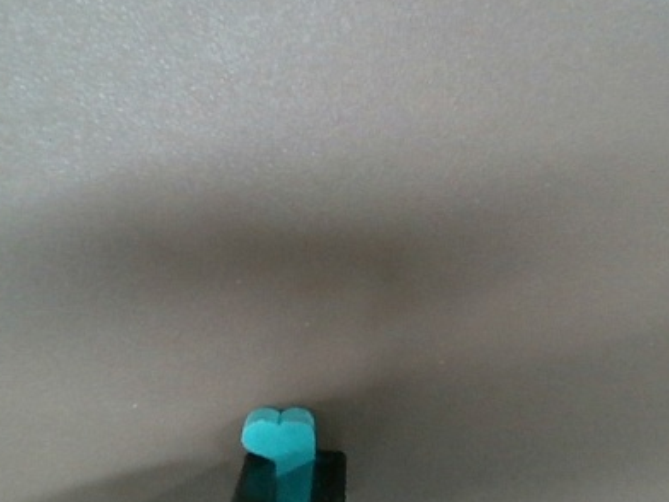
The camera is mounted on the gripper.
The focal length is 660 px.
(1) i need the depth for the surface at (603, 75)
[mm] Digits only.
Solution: 152
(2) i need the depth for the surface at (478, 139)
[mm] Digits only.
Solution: 151
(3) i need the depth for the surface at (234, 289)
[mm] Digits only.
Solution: 148
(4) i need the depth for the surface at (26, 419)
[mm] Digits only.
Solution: 146
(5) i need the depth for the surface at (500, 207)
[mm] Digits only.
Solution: 154
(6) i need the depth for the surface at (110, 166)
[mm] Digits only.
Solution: 141
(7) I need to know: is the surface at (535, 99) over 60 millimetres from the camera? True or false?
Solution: True
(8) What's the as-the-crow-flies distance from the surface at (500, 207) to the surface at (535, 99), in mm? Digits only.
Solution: 26
